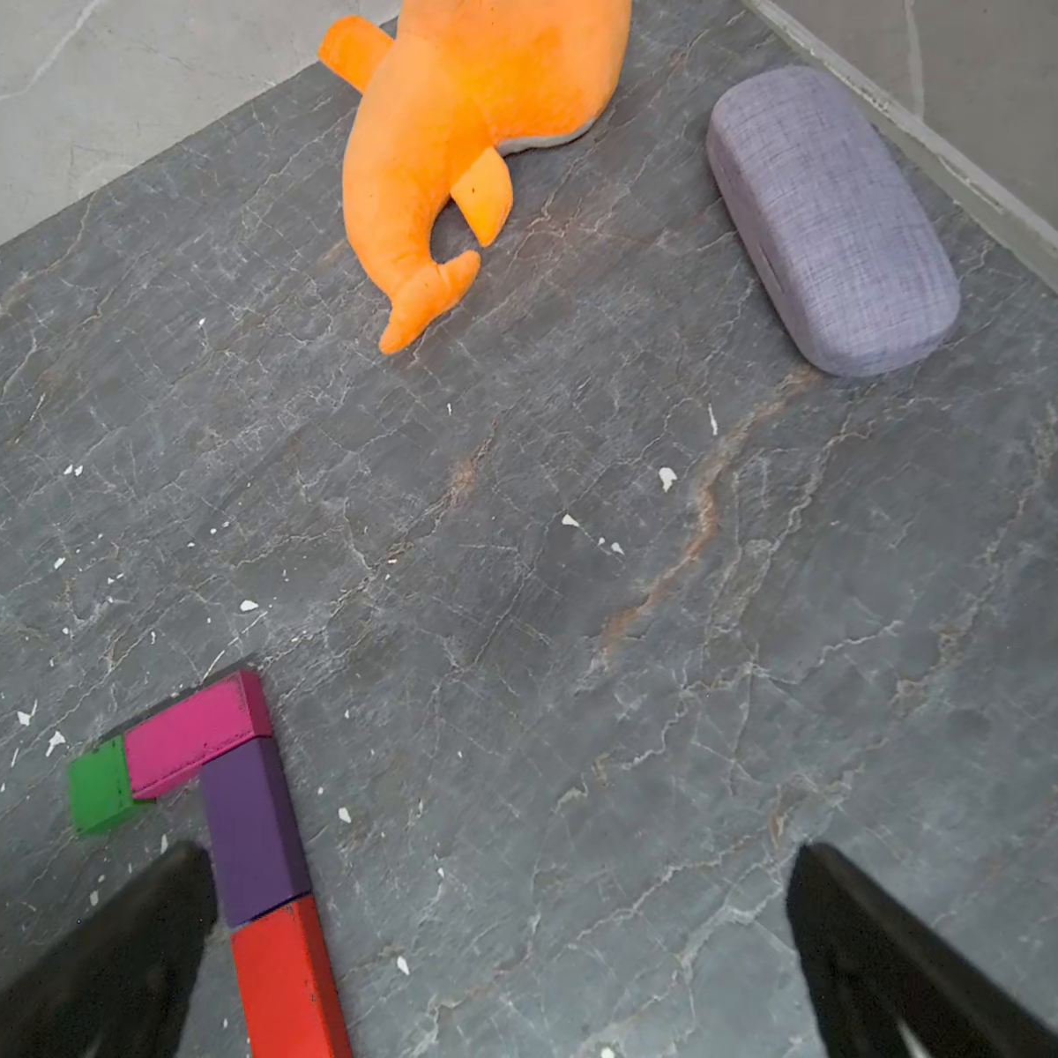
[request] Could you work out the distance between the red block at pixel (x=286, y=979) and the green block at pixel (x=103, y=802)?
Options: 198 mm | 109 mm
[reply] 109 mm
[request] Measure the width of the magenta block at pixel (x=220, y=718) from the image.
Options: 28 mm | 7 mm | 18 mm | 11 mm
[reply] 28 mm
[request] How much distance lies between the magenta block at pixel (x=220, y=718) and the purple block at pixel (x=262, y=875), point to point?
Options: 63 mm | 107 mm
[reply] 63 mm
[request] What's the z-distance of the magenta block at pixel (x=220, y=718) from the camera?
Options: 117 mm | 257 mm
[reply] 257 mm
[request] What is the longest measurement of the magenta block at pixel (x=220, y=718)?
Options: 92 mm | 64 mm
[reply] 64 mm
